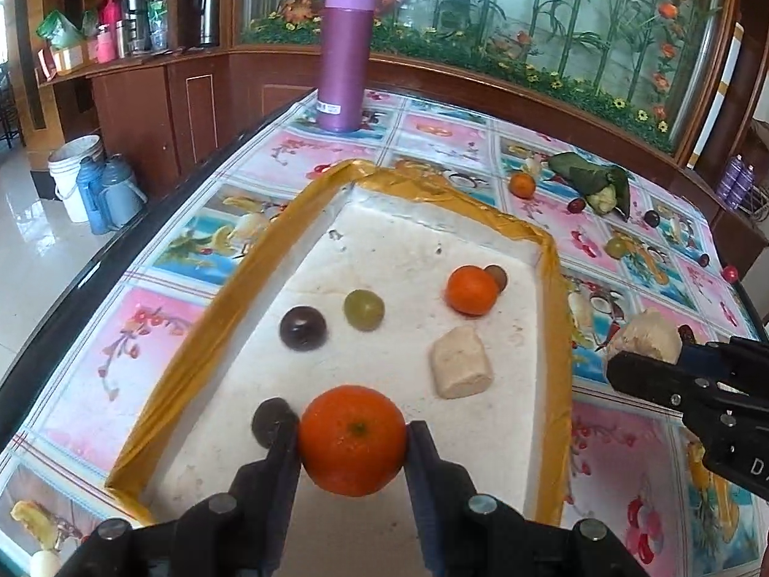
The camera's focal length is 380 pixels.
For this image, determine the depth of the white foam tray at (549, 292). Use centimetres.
about 24.8 cm
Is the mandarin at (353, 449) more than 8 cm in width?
nope
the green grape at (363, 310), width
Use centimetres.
about 2.5 cm
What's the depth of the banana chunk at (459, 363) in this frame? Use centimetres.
about 19.6 cm
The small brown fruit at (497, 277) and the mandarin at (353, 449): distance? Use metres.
about 0.198 m
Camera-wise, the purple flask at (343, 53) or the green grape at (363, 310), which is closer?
the green grape
